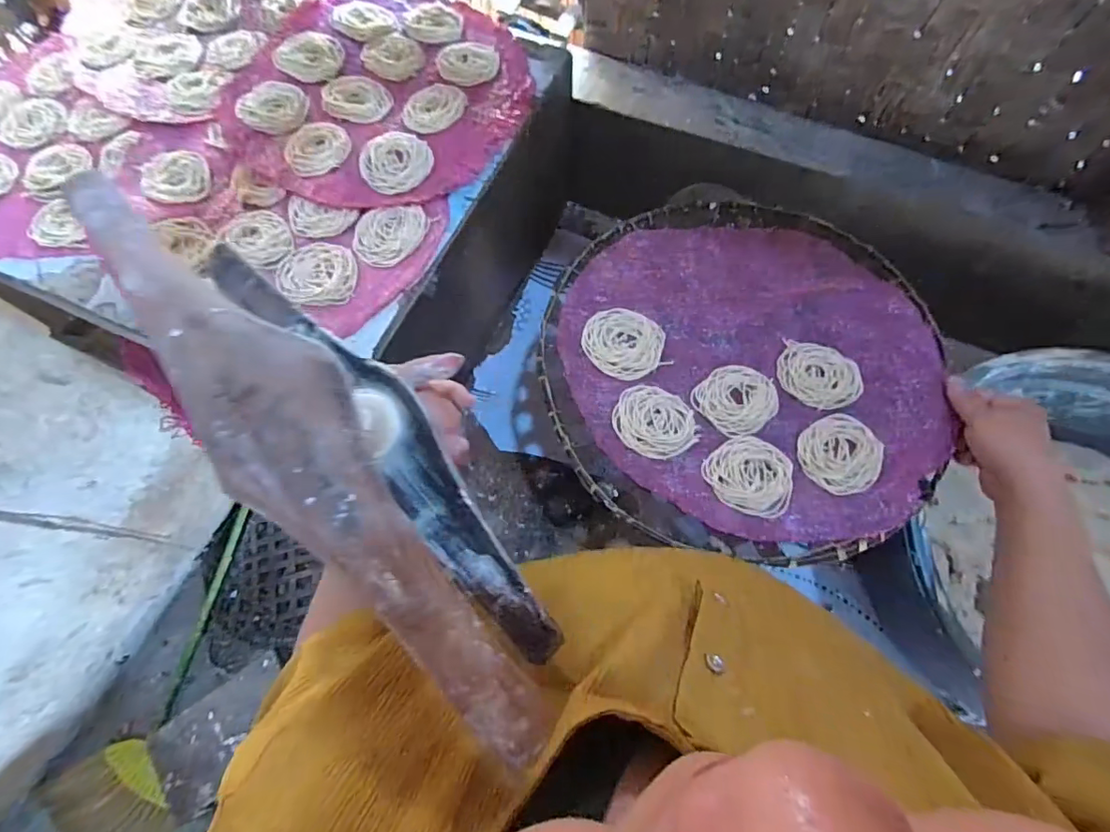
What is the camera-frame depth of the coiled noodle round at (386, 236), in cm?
52.3
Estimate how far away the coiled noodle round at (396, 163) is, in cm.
55.1
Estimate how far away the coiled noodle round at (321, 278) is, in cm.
50.1
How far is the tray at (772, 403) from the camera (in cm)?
50.3
